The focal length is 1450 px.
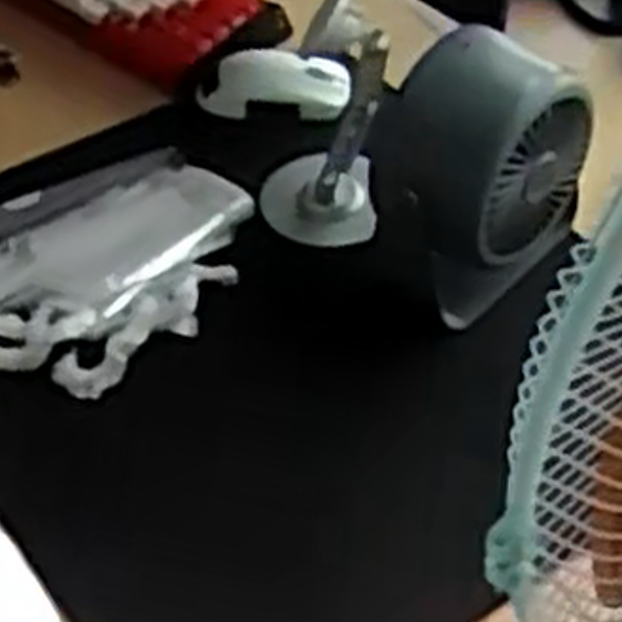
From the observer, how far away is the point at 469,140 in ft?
2.714

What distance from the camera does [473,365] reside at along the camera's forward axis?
89.4 cm

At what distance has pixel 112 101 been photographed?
1.049 meters

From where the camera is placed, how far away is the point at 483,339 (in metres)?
0.884

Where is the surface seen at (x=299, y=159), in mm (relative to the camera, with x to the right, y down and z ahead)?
(-8, -103, 987)

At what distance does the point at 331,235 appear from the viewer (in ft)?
3.164

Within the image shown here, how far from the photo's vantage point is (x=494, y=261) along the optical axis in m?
0.869

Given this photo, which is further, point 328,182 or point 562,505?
point 328,182

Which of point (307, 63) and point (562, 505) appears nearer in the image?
point (562, 505)

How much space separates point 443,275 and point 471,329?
41 millimetres

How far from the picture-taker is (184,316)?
2.900 ft

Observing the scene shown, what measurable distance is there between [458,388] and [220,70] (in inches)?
11.10

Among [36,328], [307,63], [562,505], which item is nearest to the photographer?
[562,505]

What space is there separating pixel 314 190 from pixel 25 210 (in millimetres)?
187

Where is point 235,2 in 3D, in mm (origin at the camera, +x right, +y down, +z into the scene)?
(-55, -224, 1051)

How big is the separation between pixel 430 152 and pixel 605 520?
14.10 inches

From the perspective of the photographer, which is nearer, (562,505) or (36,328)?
(562,505)

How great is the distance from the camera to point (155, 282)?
885 mm

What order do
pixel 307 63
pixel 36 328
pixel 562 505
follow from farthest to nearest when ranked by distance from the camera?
pixel 307 63
pixel 36 328
pixel 562 505

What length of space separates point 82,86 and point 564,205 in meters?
0.378

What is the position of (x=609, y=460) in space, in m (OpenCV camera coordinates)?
(0.107, 0.053, 0.516)

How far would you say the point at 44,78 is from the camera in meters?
1.062

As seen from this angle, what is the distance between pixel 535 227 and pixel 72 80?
0.375 meters
